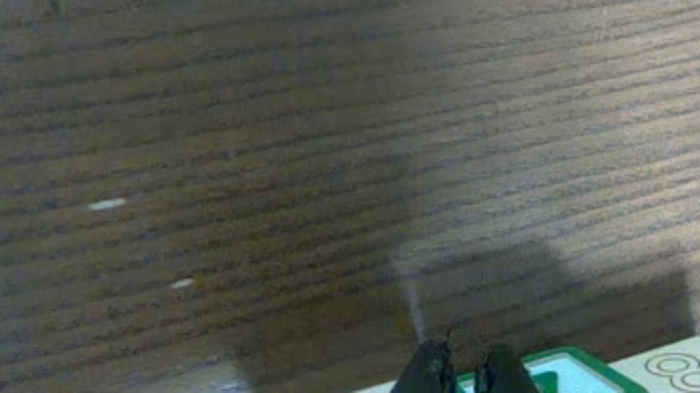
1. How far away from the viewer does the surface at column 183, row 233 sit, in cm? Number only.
11.7
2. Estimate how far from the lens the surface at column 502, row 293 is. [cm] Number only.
12.6
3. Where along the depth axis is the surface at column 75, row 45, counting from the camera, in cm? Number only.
11.3
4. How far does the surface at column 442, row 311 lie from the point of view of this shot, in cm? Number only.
12.5
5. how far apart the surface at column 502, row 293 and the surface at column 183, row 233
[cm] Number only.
5.9
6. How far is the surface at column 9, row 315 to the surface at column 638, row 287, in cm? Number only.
11.4
